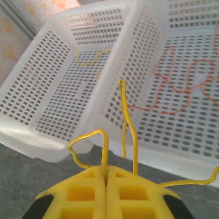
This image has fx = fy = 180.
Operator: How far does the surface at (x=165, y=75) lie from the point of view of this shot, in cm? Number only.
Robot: 36.4
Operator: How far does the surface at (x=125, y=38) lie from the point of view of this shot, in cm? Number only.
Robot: 31.0
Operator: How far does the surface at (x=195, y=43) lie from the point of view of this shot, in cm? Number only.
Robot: 36.9
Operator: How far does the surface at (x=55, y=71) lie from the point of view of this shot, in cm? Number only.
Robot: 48.5
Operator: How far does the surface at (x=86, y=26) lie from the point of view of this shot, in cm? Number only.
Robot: 45.3
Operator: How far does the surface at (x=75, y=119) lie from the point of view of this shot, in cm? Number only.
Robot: 39.5
